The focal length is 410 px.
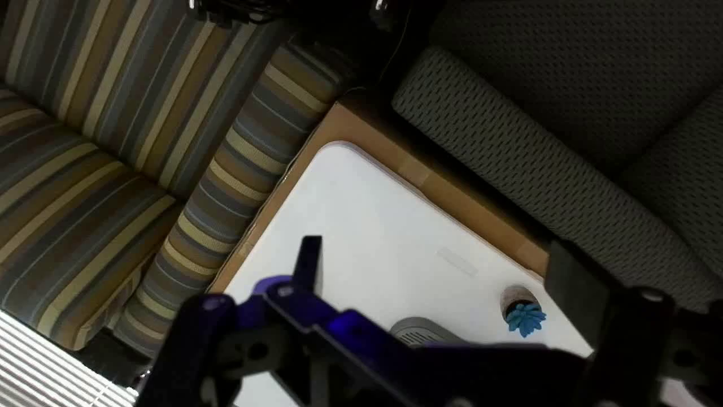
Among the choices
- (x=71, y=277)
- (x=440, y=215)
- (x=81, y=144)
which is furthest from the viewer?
(x=81, y=144)

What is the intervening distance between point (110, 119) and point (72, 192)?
208 mm

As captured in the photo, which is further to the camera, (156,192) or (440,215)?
(156,192)

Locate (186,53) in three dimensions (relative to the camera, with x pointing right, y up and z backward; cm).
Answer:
(-39.1, 33.8, -92.3)

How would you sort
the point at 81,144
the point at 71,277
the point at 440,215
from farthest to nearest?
the point at 81,144, the point at 71,277, the point at 440,215

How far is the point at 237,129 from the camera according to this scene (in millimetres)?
742

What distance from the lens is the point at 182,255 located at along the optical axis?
829mm

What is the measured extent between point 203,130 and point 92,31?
313mm

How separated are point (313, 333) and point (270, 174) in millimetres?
693

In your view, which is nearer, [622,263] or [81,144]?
[622,263]

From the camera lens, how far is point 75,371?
1184 millimetres

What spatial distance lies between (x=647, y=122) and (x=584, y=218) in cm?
20.8

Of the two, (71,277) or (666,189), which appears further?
(71,277)

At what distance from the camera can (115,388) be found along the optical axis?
1.205 meters

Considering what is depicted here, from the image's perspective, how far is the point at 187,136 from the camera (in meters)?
0.982

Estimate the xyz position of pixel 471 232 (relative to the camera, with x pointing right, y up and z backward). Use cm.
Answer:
(18.7, -4.6, -71.0)

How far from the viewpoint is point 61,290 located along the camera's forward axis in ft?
2.555

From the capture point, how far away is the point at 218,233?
2.641 feet

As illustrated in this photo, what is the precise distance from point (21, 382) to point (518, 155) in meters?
1.456

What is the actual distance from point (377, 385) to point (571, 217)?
0.746 m

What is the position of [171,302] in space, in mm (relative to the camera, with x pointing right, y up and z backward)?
(-399, -203, -871)

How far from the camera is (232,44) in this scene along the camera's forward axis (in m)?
0.910

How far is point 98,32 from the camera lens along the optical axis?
36.32 inches
